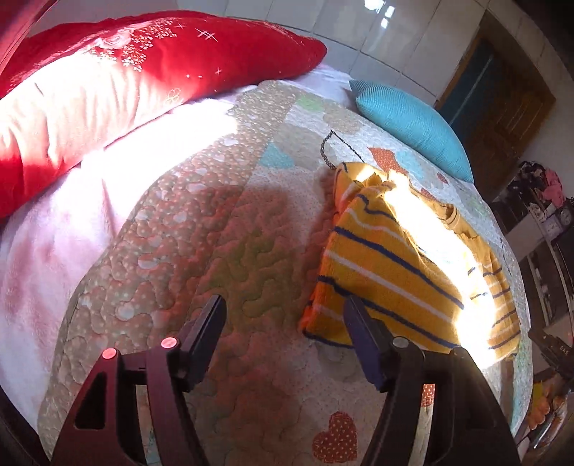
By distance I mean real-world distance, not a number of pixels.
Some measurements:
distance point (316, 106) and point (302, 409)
20.2 inches.
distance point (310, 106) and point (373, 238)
14.9 inches.
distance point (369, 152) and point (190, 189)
13.6 inches.
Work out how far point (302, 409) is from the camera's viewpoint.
4.9 inches.
